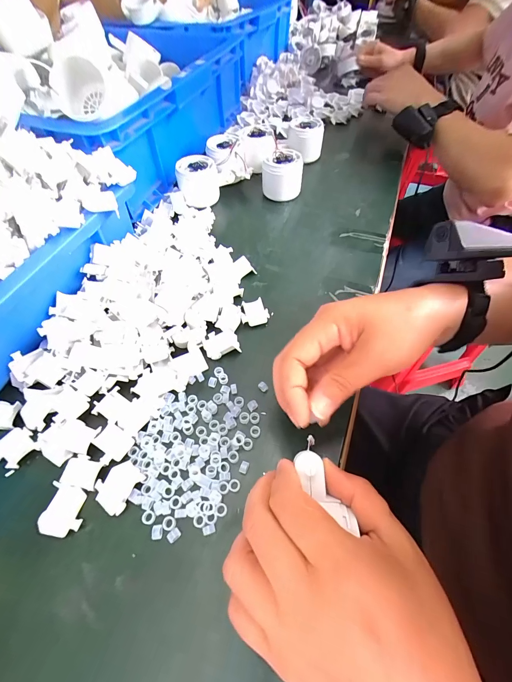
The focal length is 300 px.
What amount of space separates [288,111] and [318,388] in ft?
2.119

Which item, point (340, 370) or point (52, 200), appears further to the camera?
point (52, 200)

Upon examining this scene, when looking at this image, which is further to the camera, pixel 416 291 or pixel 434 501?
pixel 434 501

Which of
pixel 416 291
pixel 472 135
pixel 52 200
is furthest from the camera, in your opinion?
pixel 472 135

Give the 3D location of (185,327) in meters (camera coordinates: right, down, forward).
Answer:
(-0.071, -0.013, 0.299)

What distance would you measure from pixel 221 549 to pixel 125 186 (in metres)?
0.357

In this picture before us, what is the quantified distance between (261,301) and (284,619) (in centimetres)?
25.1

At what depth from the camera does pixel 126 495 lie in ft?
0.738

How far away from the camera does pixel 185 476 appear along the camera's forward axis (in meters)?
0.236

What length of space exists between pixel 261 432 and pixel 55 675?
0.192 metres

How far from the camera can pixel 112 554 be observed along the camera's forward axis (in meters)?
0.211

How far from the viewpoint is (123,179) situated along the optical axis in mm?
321

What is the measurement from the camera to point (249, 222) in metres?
0.432

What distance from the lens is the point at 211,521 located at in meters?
0.216

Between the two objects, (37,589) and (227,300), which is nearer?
(37,589)

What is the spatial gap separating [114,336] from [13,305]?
0.296ft

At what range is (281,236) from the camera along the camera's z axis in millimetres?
399

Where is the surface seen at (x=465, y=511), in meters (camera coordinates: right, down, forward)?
(0.201, 0.164, 0.287)

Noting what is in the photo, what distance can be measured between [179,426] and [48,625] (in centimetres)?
14.6

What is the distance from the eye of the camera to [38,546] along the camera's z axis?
21.5cm

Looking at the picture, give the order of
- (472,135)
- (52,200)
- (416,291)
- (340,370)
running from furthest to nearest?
(472,135)
(52,200)
(416,291)
(340,370)

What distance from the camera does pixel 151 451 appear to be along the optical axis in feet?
0.807

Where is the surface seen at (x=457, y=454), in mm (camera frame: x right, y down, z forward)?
(208, 117, 309)
